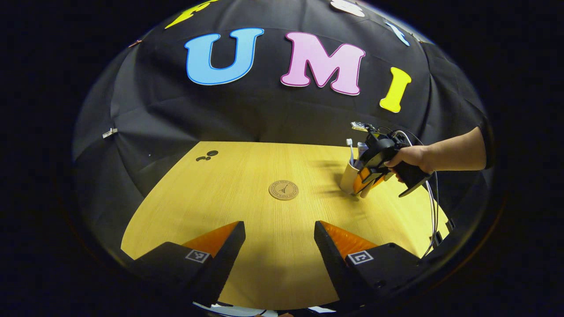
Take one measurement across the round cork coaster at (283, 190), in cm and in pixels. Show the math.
Actual span ≈ 8.9 cm
Edges: (269, 190), (298, 190)
Span in the image = 298 − 269 = 29 px
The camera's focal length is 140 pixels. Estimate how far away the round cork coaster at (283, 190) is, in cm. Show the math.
Distance from the camera = focal length × actual span / span in the image = 140 × 8.9 / 29 = 43.0 cm
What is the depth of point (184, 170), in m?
0.441
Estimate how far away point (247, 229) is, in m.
0.287
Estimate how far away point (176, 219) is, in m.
0.264
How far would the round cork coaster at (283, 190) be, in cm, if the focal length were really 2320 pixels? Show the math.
Distance from the camera = focal length × actual span / span in the image = 2320 × 8.9 / 29 = 712.0 cm
